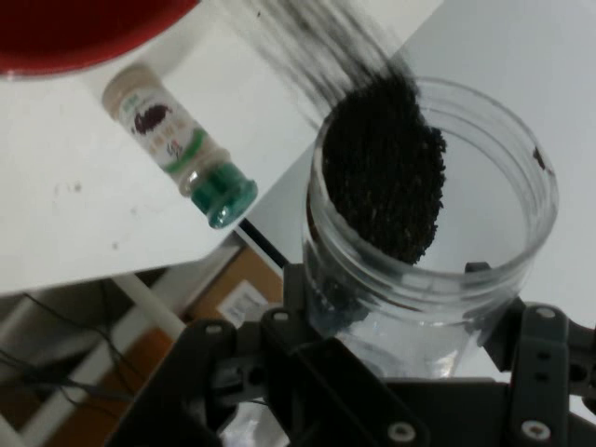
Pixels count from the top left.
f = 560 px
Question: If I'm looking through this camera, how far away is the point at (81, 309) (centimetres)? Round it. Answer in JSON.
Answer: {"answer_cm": 137}

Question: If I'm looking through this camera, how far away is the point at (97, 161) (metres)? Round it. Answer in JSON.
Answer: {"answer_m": 0.39}

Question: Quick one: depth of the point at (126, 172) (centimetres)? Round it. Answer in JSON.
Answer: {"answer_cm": 43}

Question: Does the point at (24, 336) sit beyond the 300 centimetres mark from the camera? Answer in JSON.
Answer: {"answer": false}

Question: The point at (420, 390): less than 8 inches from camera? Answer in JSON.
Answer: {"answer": true}

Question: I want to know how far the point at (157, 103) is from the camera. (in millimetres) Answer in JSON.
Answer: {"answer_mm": 330}

